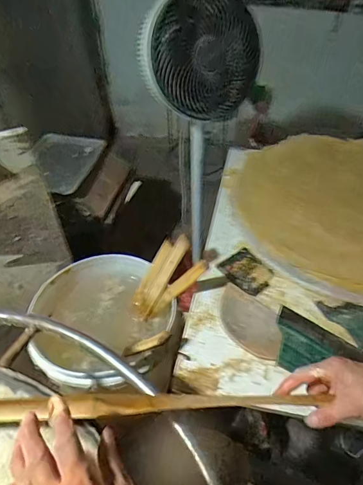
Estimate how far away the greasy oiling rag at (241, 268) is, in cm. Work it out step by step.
Endpoints: (227, 257), (264, 289)
Actual size ≈ 11.1 cm
Size in the image = √((264 − 227)² + (289 − 257)²) = 49 px
Focal length ≈ 360 px
Depth = focal length × actual size ÷ size in the image = 360 × 11.1 ÷ 49 = 81.6 cm
